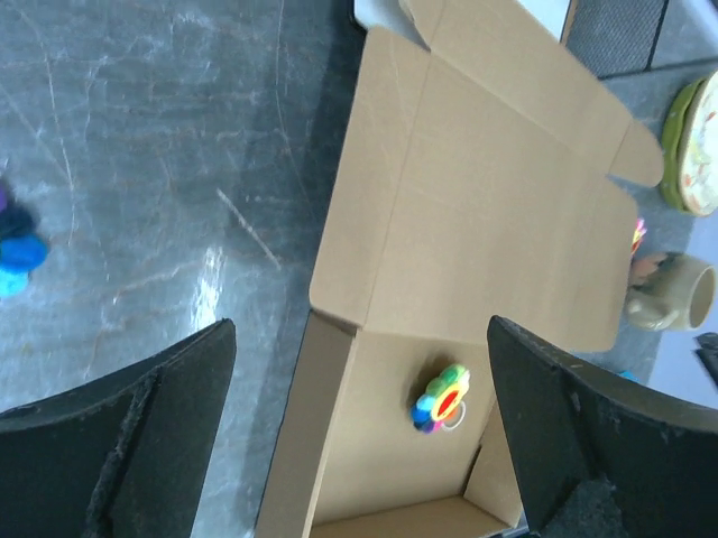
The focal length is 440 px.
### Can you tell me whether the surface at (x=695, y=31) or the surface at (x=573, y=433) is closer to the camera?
the surface at (x=573, y=433)

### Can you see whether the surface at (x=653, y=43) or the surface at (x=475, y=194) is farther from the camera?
the surface at (x=653, y=43)

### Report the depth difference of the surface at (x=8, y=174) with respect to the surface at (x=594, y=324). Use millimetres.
-222 mm

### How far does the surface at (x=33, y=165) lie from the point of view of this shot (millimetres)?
218 mm

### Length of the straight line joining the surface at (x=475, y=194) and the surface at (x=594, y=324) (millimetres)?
217 mm

